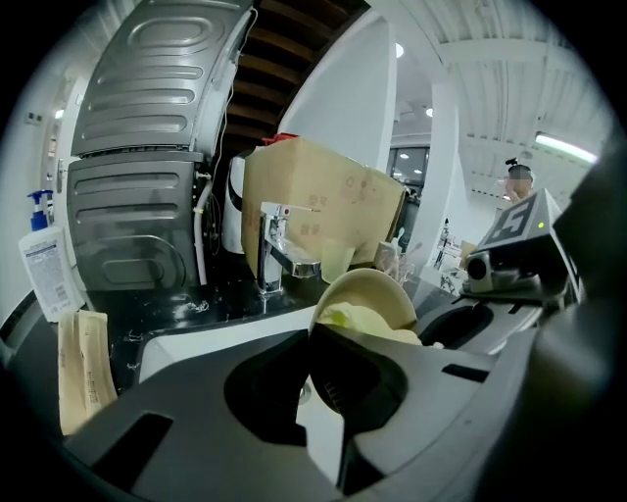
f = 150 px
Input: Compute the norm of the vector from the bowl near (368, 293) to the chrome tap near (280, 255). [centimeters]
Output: 11.5 cm
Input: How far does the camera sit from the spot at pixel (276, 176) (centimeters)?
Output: 33.0 cm
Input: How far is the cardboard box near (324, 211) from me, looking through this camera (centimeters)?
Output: 37.2 cm
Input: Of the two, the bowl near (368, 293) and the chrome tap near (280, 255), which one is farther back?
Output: the chrome tap
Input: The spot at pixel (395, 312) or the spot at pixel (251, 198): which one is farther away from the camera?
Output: the spot at pixel (251, 198)
